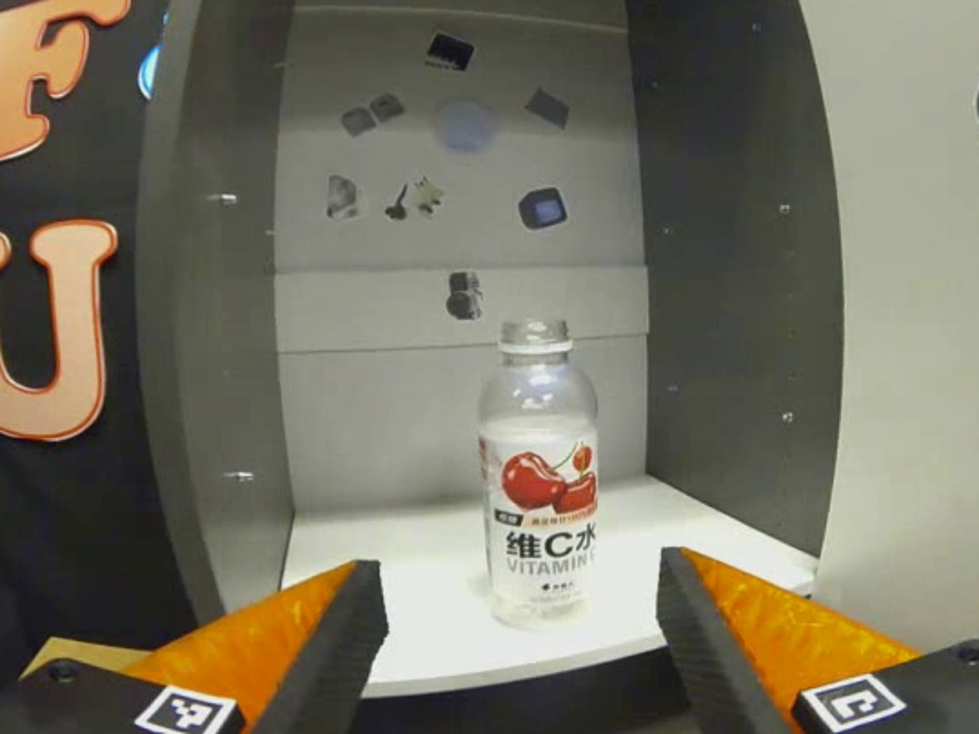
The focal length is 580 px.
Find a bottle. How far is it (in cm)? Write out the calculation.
Location: (540, 409)
Edge pixels: (483, 475), (599, 472)
Span in pixels = sqrt((599 - 483)^2 + (475 - 472)^2) = 116 px
Actual span ≈ 5.9 cm
Distance from the camera = focal length * actual span / span in pixels = 580 * 5.9 / 116 = 29.5 cm
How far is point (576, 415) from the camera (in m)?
0.284
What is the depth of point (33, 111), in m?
0.553
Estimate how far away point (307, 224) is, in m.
0.487
